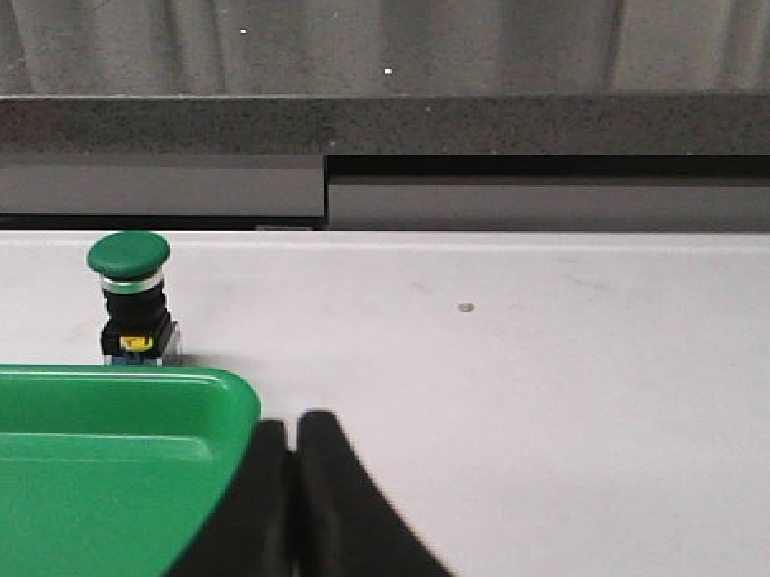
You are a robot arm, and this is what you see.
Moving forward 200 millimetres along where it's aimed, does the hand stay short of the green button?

yes

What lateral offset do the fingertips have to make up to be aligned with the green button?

Centering the tool tip on the green button calls for a sideways translation of 77 millimetres left.

